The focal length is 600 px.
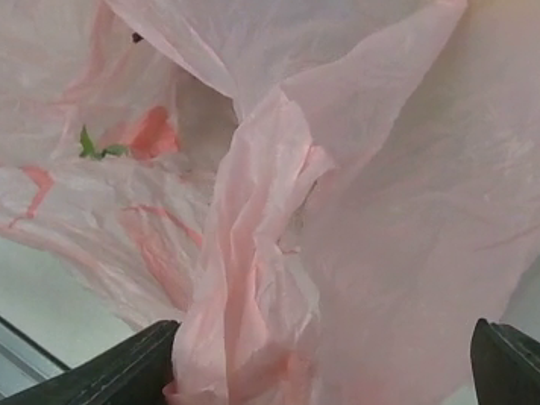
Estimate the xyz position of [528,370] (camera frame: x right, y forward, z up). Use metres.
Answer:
(0.049, 0.106, -0.032)

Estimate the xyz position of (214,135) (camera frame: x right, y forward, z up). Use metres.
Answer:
(-0.036, 0.408, 0.044)

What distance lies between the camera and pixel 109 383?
108 millimetres

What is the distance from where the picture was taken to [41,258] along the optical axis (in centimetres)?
45.9

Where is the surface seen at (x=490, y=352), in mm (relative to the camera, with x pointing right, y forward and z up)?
(48, 125, -33)

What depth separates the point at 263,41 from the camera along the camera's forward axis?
0.238m

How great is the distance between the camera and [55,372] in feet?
1.446

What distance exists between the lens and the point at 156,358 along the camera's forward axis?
0.410ft

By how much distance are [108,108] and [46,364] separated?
19.8cm

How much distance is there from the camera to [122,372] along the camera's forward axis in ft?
0.373

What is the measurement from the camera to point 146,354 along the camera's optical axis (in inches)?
4.86

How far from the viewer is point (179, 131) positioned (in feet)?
1.319

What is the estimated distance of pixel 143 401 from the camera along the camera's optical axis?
11.6 centimetres
